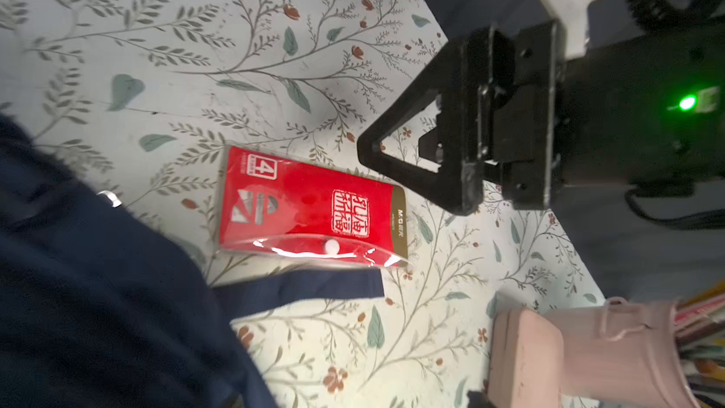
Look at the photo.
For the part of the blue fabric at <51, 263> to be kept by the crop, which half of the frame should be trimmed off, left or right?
Right.
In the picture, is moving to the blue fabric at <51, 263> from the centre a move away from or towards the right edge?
Away from.
